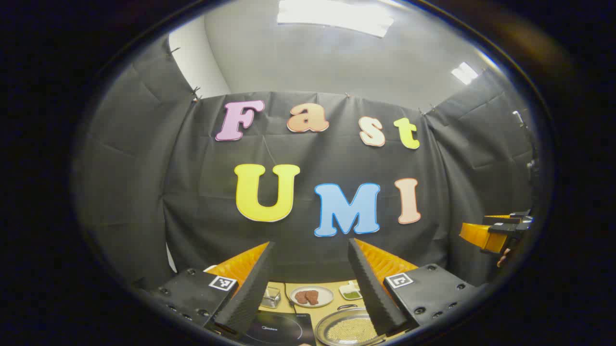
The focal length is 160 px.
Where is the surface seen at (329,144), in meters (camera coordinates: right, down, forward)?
(0.136, -0.211, 0.932)

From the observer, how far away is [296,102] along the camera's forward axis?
1076mm

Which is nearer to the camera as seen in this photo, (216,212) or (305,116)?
(216,212)

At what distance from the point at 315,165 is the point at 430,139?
1066 mm

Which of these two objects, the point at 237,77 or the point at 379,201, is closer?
the point at 379,201

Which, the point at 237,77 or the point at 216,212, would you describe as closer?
the point at 216,212

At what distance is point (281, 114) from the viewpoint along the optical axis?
1011 mm

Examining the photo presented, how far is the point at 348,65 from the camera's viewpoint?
1.691 meters

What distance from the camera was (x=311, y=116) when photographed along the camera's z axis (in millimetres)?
1015

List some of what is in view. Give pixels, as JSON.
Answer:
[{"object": "wooden table", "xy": [331, 308]}, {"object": "black induction cooktop", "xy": [281, 330]}, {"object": "small glass container", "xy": [271, 297]}, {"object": "shallow metal pot", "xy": [347, 329]}]

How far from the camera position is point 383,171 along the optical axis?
2.924ft

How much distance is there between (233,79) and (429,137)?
3.125 m

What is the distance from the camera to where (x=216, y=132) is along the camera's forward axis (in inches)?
35.00

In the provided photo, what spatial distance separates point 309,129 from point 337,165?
331 millimetres

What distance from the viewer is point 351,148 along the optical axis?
93.2 centimetres

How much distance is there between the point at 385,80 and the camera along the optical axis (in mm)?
1787

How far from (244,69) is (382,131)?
8.300ft

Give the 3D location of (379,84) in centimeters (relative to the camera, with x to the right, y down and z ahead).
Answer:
(117.0, -165.7, 189.7)
